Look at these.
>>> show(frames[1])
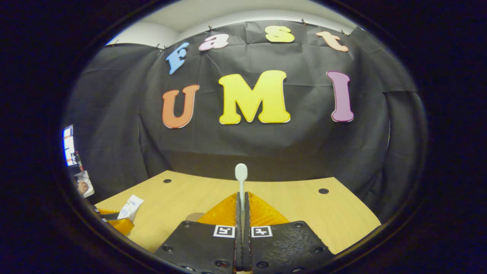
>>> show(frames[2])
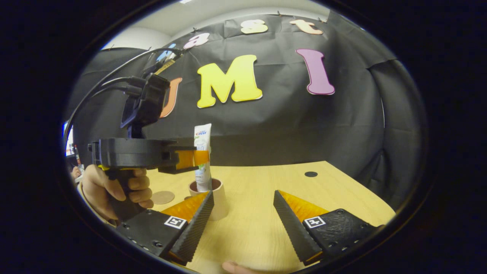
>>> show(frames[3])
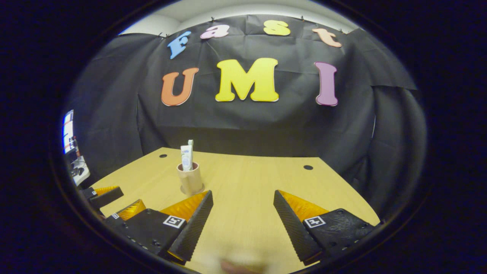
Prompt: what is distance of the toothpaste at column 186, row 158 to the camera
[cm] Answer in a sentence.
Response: The estimated depth of the toothpaste at column 186, row 158 from the camera is 37.4 cm.

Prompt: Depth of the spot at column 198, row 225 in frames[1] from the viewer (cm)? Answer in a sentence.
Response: Relative to the camera, the spot at column 198, row 225 in frames[1] sits at a depth of 6.3 cm.

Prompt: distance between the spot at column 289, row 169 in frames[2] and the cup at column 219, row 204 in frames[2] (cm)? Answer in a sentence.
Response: Measured point to point, the spot at column 289, row 169 in frames[2] and the cup at column 219, row 204 in frames[2] are 36.5 cm apart.

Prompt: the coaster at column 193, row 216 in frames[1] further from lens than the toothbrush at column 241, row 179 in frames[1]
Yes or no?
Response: yes

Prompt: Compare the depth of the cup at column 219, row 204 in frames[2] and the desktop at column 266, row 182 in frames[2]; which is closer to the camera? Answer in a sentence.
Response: The cup at column 219, row 204 in frames[2] and the desktop at column 266, row 182 in frames[2] differ in depth, and the closer of them is the cup.

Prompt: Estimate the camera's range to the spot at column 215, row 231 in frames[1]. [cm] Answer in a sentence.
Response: The depth of the spot at column 215, row 231 in frames[1] is 5.9 cm.

